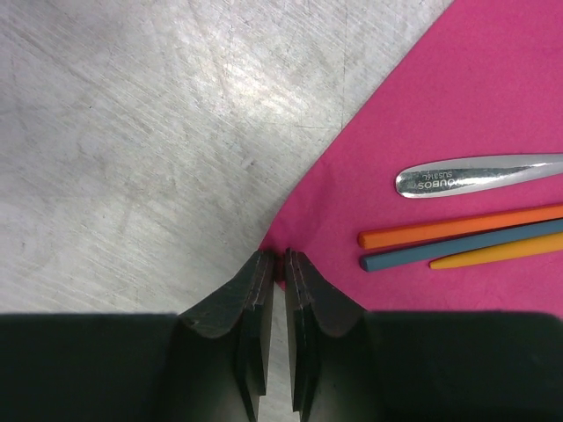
<question>What's the camera depth reading for point (229, 327)? I need it in m.</question>
<answer>0.065m</answer>
<question>I'm checking: point (123, 16) further than 0.06m from the camera?</question>
<answer>yes</answer>
<question>So is point (319, 76) further from the camera than 0.3m, would you say?</question>
<answer>no</answer>
<question>Of the two, point (244, 399) and point (21, 302), which one is farther back?</question>
<answer>point (21, 302)</answer>
